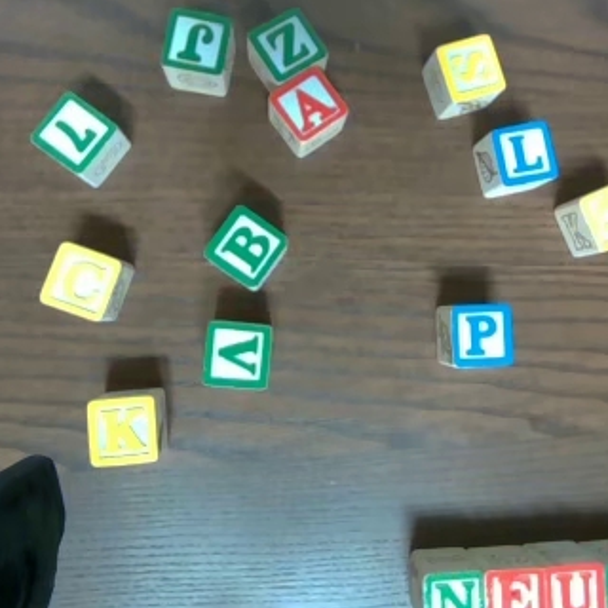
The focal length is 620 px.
In the wrist camera image, what side-to-side and up-down translation aligns the tool tip with the block located at (78, 137) in centimetres?
Left 11.9 centimeters; up 0.3 centimeters
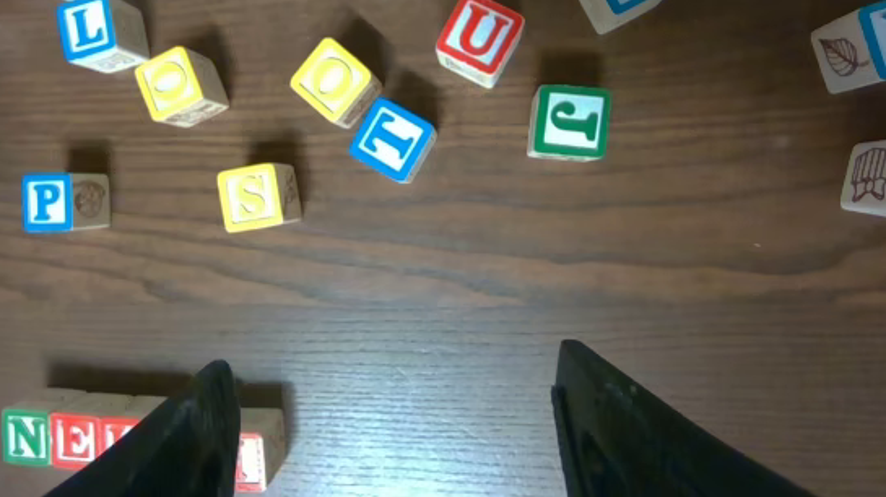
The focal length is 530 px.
In the wrist camera image, what side-to-side and up-down translation aligns the tool tip with the block located at (480, 36) in centimetres?
Right 4.3 centimeters; up 4.2 centimeters
